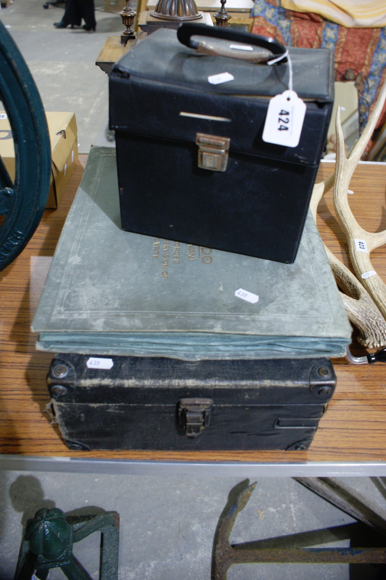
The white price tag string has a depth from the camera of 564 millimetres.
The metal clasp latch near (194, 415) has a depth from the camera of 587 millimetres.
The green cloth record album has a depth from the camera of 618 millimetres.
The auction tag near (284, 119) has a depth from the camera of 542 millimetres.
